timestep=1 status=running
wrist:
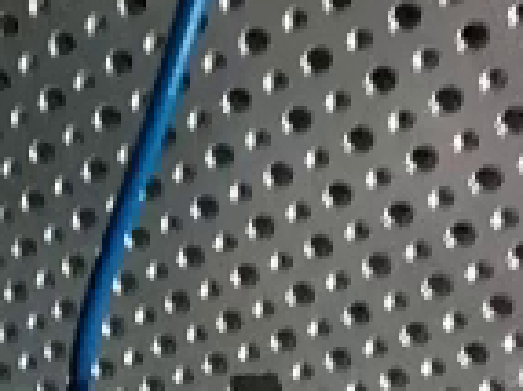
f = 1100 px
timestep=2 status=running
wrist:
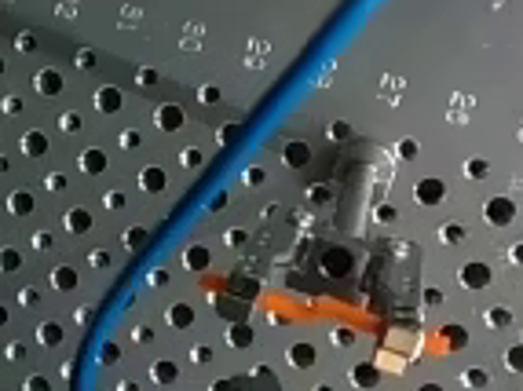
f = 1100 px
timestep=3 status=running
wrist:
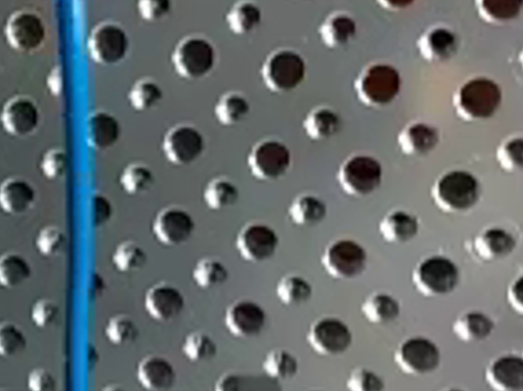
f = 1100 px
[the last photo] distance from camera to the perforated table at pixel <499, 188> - 24.8 centimetres
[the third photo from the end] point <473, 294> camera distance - 37.3 centimetres
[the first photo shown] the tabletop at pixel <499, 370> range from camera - 38.4 centimetres
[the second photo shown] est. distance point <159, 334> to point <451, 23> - 12.8 centimetres
